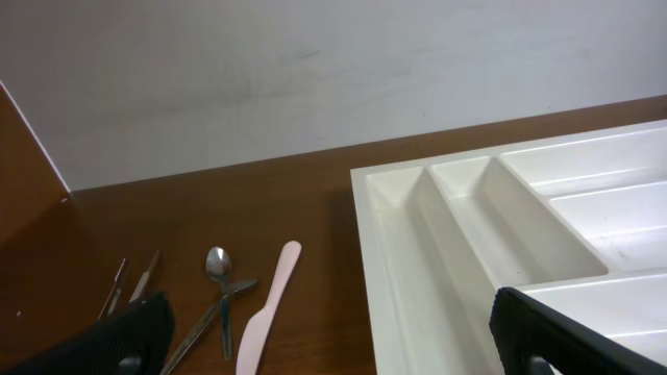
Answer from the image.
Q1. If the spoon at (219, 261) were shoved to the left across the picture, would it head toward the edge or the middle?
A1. the edge

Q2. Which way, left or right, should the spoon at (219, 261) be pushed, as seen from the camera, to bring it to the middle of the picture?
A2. right

